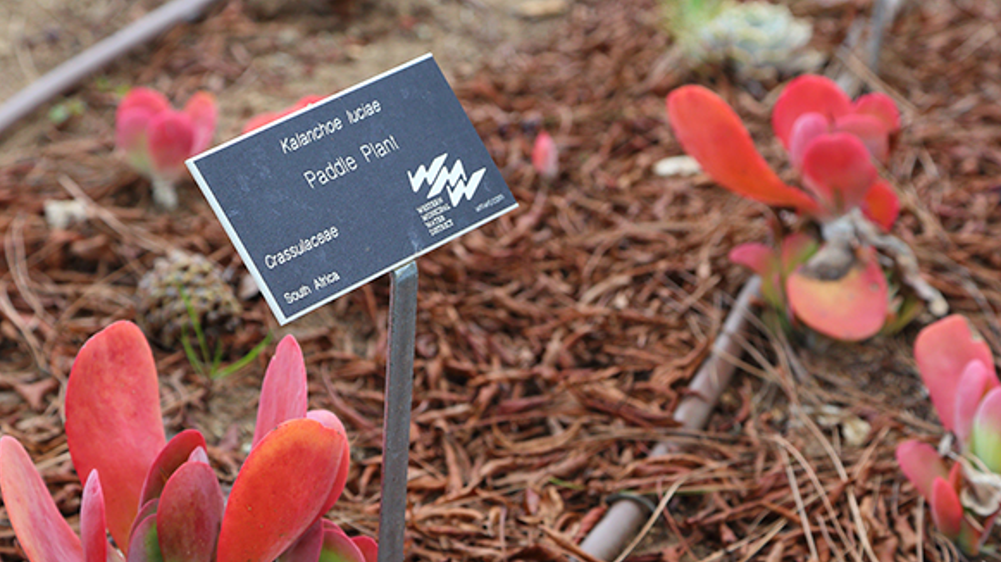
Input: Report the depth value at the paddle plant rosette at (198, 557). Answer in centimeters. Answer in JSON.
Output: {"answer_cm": 74.5}
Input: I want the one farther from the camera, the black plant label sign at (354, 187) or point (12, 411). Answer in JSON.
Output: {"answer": "point (12, 411)"}
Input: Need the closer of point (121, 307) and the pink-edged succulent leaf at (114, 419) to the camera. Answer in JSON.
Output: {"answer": "pink-edged succulent leaf at (114, 419)"}
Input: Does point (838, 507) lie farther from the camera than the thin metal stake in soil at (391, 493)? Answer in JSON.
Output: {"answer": true}
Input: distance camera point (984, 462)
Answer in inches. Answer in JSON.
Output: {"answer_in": 37.2}
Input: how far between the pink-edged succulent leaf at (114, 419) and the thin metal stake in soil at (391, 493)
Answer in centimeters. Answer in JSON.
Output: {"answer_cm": 16.2}
